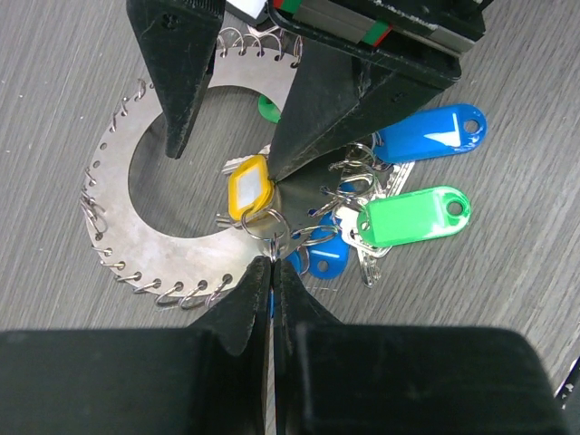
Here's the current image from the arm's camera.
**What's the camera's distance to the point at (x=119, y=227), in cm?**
Around 22.5 cm

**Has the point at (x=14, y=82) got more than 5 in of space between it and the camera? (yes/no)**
Yes

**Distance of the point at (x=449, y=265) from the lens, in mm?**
Around 173 mm

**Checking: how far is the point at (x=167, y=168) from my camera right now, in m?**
Around 0.233 m

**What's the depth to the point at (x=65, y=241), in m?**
Around 0.259 m

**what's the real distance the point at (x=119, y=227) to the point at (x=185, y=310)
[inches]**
Around 2.4 in

